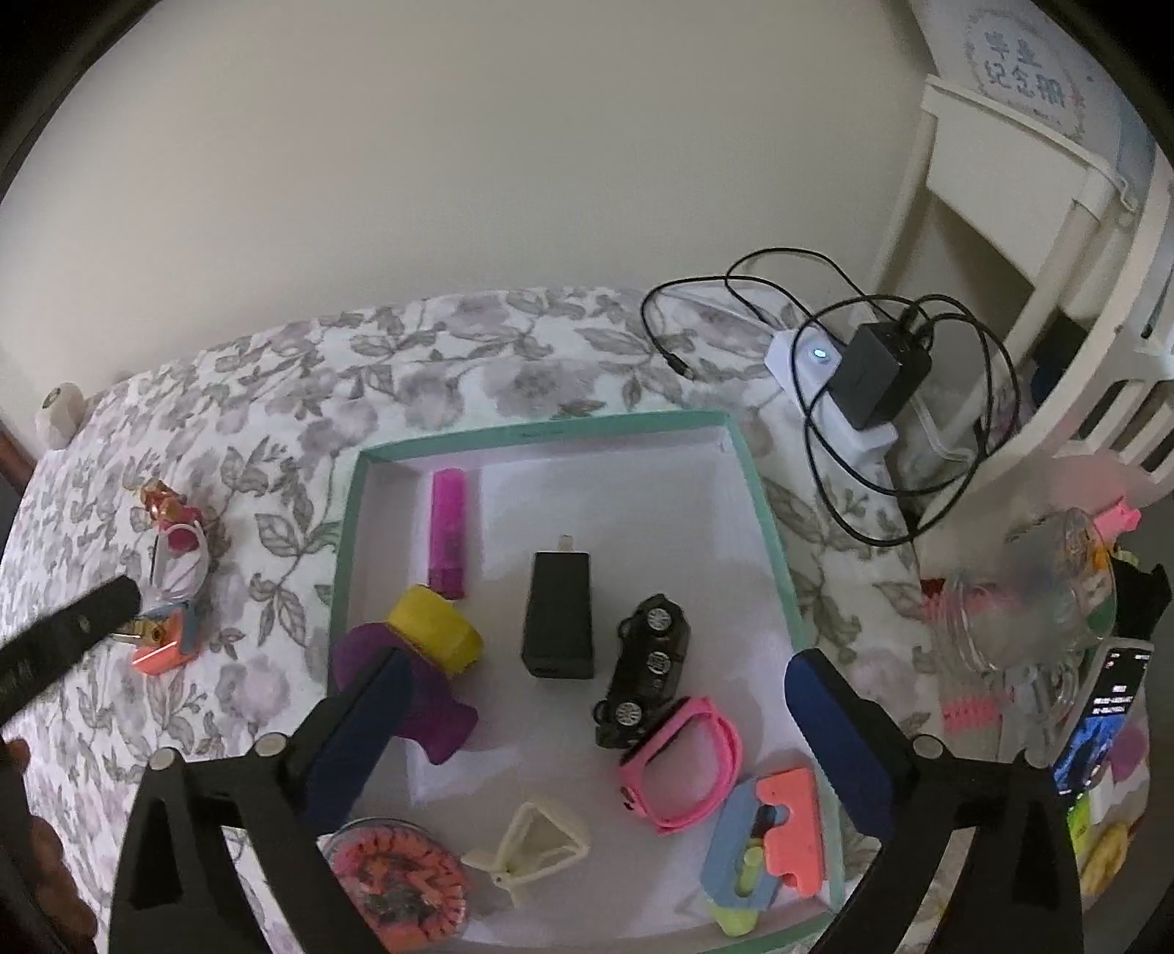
Is the black toy car's width under 1 cm?

no

Please report the distance between the lens and the pink wristband. I need it in cm.

~18 cm

i need the depth for the black toy car
I need it in cm.

~19 cm

